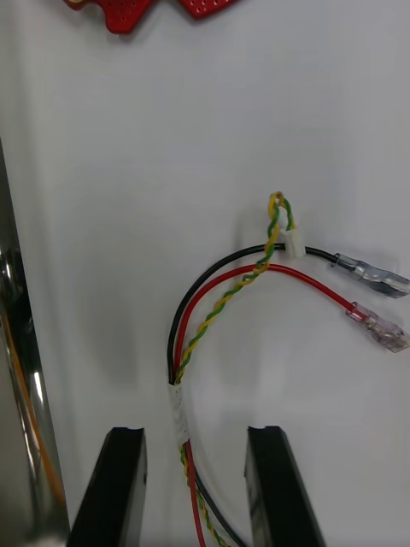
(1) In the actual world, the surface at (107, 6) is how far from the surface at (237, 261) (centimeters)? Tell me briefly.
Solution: Between the surface at (107, 6) and the surface at (237, 261), the distance is 7.2 cm.
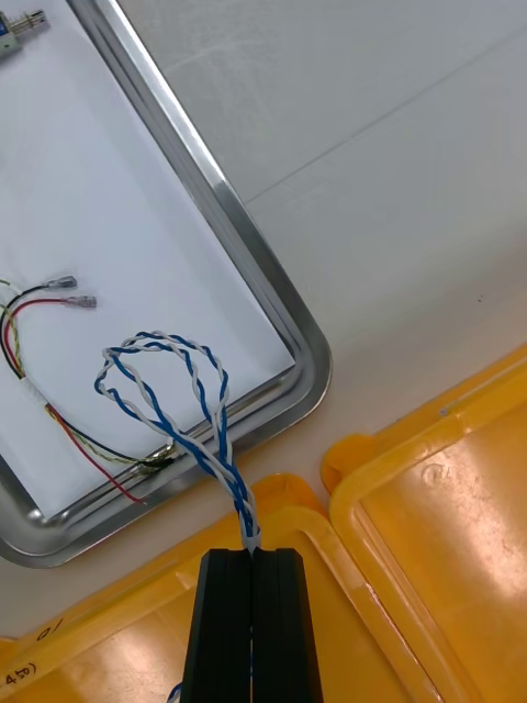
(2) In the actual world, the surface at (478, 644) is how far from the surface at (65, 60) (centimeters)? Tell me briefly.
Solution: Between the surface at (478, 644) and the surface at (65, 60), the distance is 51.1 cm.
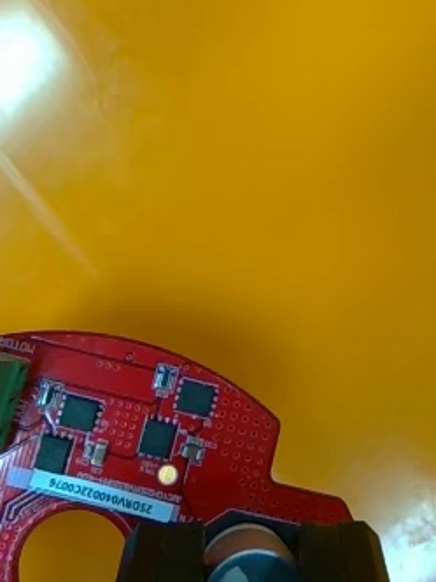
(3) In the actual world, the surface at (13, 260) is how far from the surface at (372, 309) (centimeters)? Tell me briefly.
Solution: Between the surface at (13, 260) and the surface at (372, 309), the distance is 7.5 cm.
